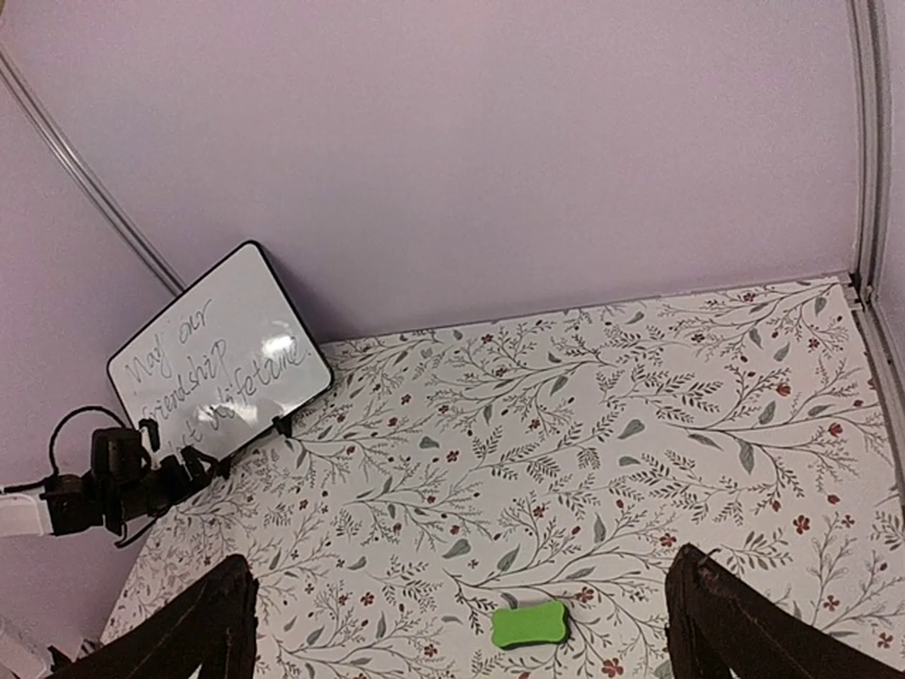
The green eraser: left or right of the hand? Right
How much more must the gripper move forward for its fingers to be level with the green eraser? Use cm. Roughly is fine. 16 cm
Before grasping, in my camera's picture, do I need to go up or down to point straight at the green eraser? Down
